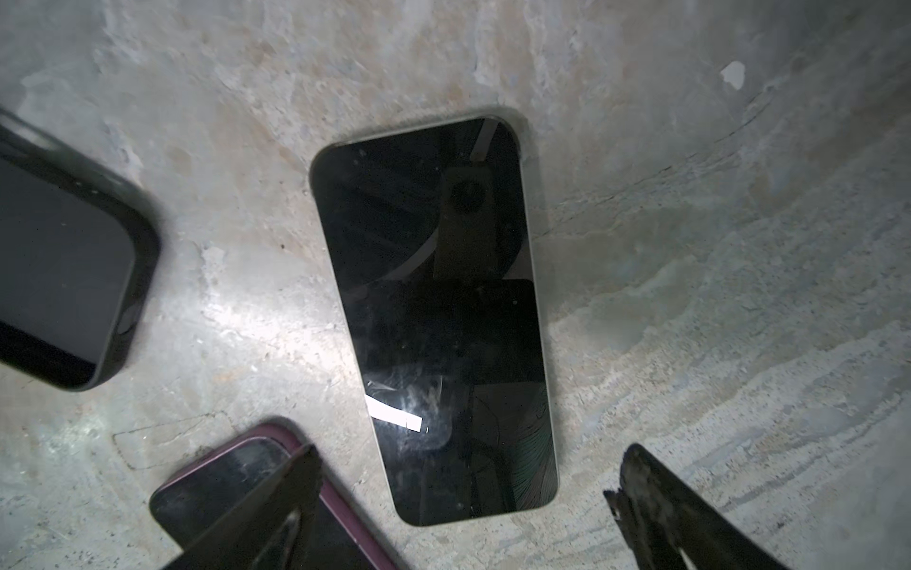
**If you faced the camera, which of your ears, right or left, would be nearer to the purple-edged phone near <222, 488>?**
right

**Splitting the image with a vertical line between the purple-edged phone near <222, 488> and the silver-edged phone near <433, 305>, is the purple-edged phone near <222, 488> in the left or right part?**
left

